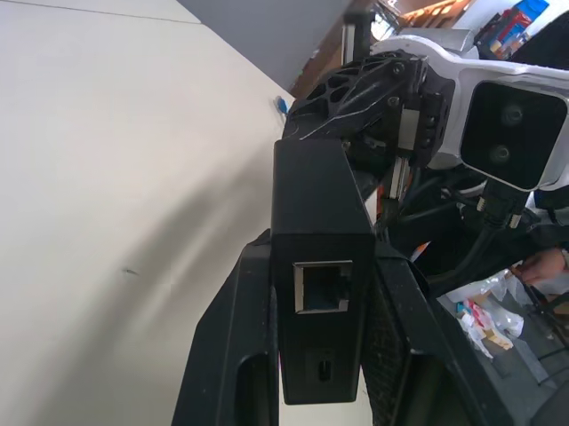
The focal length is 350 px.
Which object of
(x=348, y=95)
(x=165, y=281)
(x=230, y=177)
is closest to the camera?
(x=348, y=95)

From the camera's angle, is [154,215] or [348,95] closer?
[348,95]

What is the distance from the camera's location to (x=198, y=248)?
10.02 inches

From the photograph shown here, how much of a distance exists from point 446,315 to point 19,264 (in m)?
0.19

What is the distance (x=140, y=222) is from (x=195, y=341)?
0.635 feet

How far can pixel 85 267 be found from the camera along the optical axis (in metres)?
0.19

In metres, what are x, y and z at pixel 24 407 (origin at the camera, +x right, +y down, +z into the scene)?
(-0.101, 0.076, 0.136)

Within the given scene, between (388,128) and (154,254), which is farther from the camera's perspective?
(154,254)

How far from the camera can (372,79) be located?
13.4 centimetres

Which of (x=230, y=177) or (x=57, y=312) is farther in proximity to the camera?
(x=230, y=177)

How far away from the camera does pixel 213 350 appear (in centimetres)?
6.0

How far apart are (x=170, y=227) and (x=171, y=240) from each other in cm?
1.2

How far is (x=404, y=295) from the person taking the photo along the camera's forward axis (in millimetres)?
66

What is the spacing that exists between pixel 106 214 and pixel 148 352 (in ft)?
0.31

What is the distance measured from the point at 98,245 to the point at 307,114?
14.8cm

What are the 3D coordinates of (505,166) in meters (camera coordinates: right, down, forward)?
(0.093, -0.020, 0.146)

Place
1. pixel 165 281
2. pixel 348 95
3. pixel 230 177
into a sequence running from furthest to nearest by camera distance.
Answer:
pixel 230 177 > pixel 165 281 > pixel 348 95

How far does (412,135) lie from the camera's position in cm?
14.9

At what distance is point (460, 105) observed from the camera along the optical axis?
15.8cm

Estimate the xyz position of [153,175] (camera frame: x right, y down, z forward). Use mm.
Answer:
(-103, -31, 277)

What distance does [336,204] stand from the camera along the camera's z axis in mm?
77

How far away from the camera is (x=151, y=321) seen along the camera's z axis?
0.20 m

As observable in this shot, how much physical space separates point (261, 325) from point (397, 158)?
118mm
